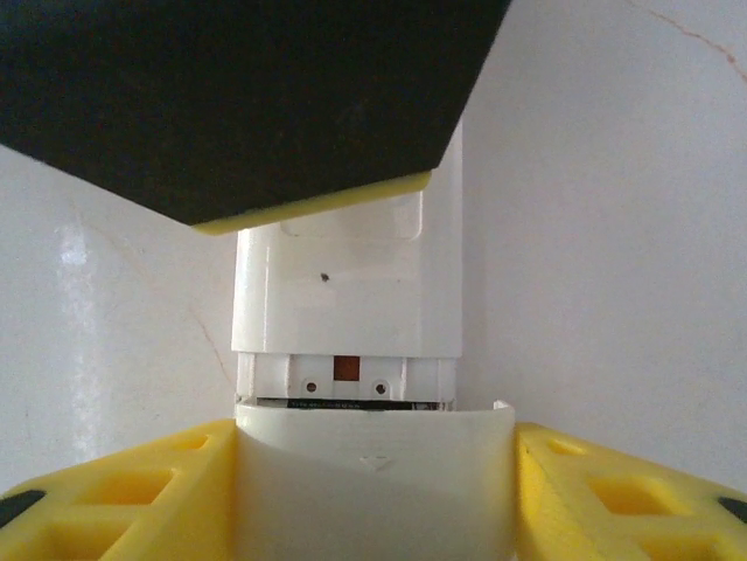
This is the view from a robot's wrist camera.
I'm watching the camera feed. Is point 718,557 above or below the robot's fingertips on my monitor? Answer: Below.
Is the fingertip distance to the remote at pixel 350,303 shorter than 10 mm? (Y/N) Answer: N.
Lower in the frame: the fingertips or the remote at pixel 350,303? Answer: The fingertips.
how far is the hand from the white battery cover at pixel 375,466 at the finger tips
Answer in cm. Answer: 1.3
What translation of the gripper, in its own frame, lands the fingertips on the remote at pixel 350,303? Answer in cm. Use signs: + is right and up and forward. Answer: (-0.6, 2.3, 1.8)
